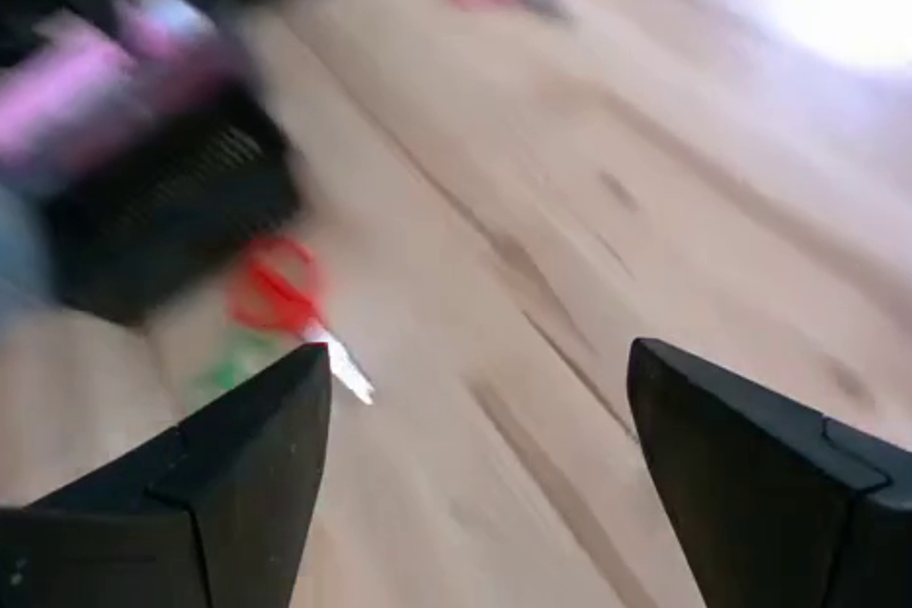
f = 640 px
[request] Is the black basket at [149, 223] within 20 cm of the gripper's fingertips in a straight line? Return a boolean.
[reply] False
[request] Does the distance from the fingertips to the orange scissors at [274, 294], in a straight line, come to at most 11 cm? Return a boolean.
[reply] False
